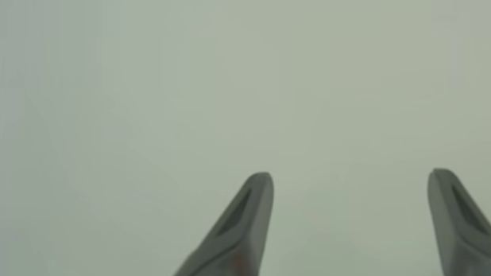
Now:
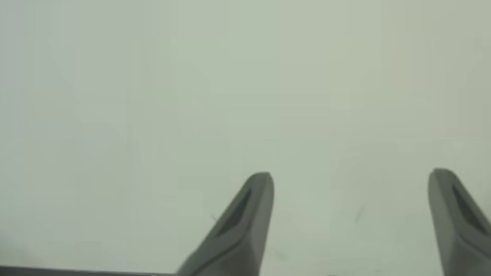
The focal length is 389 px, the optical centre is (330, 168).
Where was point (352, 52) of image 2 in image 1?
[268, 147]
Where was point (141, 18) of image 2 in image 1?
[51, 94]
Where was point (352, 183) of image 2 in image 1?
[268, 273]
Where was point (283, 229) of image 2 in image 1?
out of view
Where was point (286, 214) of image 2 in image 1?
out of view
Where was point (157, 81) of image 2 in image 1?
[66, 157]
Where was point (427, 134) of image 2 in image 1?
[343, 230]
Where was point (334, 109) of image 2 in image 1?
hidden
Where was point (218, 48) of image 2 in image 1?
[131, 130]
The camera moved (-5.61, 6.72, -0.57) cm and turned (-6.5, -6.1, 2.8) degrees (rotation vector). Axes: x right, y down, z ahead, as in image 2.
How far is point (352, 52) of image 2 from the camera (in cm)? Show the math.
In image 1: (268, 147)
Lens distortion: small
Corrected for the turn = (268, 147) rotated by (6.5, 6.1, -2.8) degrees = (307, 105)
Parallax in y = 105 - 52 = 53 px
Pixels from centre = 105 - 168 = -63 px
Depth = (focal length × move down - pixels from centre × move ahead) / parallax = (389 × 6.72 - (-63) × (-0.57)) / 53 = (2614.08 - 35.91) / 53 = 2578.17 / 53 = 48.6 cm
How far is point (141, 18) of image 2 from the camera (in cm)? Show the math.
In image 1: (51, 94)
Lens distortion: too large to triangulate
Depth by eye ≈ 52.4 cm
